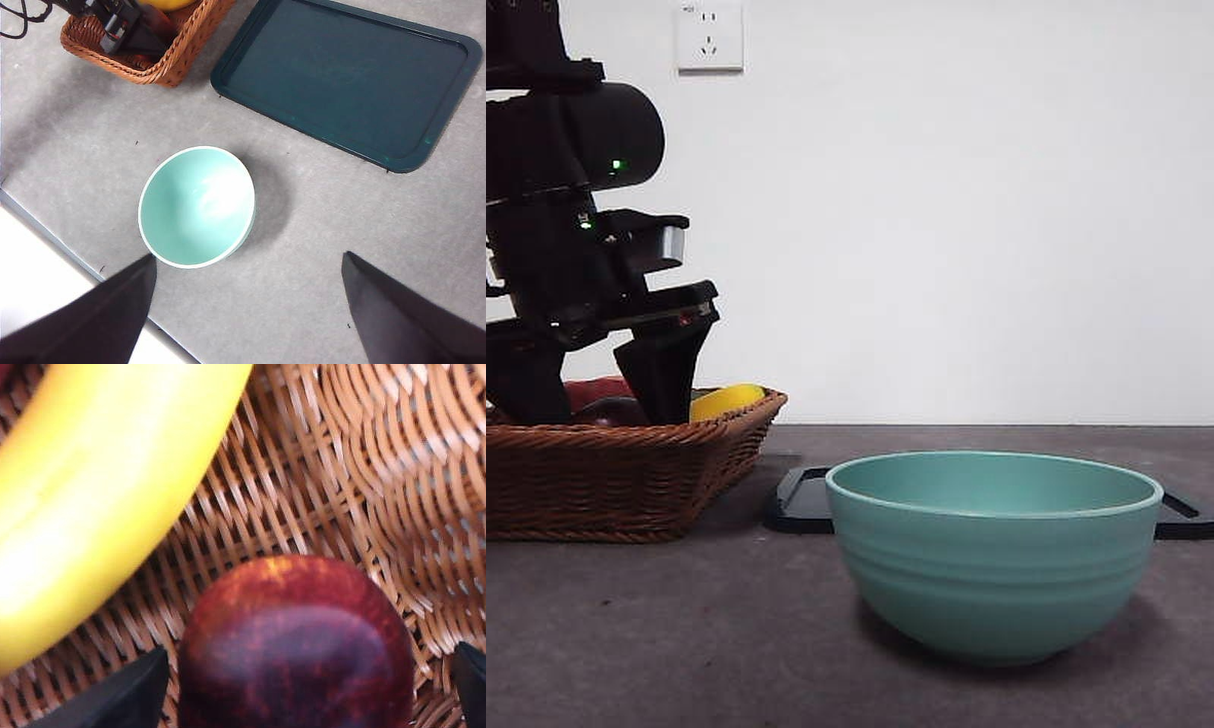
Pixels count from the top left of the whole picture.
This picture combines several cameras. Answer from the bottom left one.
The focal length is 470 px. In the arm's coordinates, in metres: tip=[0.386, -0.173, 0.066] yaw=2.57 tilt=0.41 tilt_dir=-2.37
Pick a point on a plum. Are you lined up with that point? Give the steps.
Plum: at (297, 674)
Where the gripper would land: (316, 657)
Offset right in the picture ≈ -0.007 m
Offset up in the picture ≈ 0.003 m
Picture right, in the arm's axes = (cos(yaw), sin(yaw)) = (cos(2.57), sin(2.57)) = (-0.841, 0.541)
Picture up, in the arm's axes = (-sin(yaw), cos(yaw)) = (-0.541, -0.841)
Move = offset right × picture right + offset up × picture up = -0.007 × (-0.841, 0.541) + 0.003 × (-0.541, -0.841) = (0.004, -0.006) m
Target = tip + move = (0.386, -0.173) + (0.004, -0.006) = (0.390, -0.179) m
Distance to move = √(0.004² + (-0.006)²) = 0.007 m
Lined up (within 0.02 m)? 0.007 < 0.02, so yes
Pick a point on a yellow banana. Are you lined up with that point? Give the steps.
Yellow banana: at (101, 483)
Where the gripper would land: (316, 657)
Offset right in the picture ≈ -0.049 m
Offset up in the picture ≈ 0.042 m
Picture right, in the arm's axes = (cos(yaw), sin(yaw)) = (cos(2.57), sin(2.57)) = (-0.841, 0.541)
Picture up, in the arm's axes = (-sin(yaw), cos(yaw)) = (-0.541, -0.841)
Move = offset right × picture right + offset up × picture up = -0.049 × (-0.841, 0.541) + 0.042 × (-0.541, -0.841) = (0.018, -0.062) m
Target = tip + move = (0.386, -0.173) + (0.018, -0.062) = (0.404, -0.235) m
Distance to move = √(0.018² + (-0.062)²) = 0.065 m
Lined up (within 0.02 m)? 0.065 ≥ 0.02, so no
